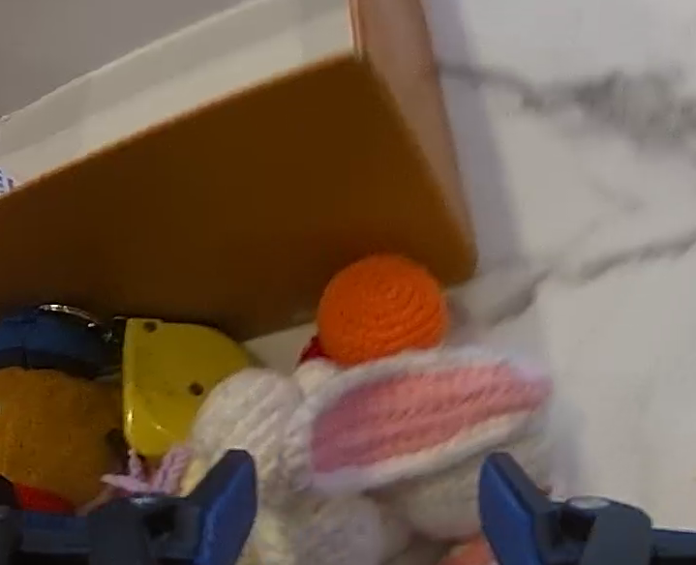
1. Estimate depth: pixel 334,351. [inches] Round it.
About 9 in
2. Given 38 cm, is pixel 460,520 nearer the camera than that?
Yes
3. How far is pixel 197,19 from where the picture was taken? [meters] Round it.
About 0.40 m
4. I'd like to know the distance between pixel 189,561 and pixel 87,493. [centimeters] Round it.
About 17 cm
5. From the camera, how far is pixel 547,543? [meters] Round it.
About 0.09 m
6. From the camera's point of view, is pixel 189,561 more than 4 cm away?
Yes
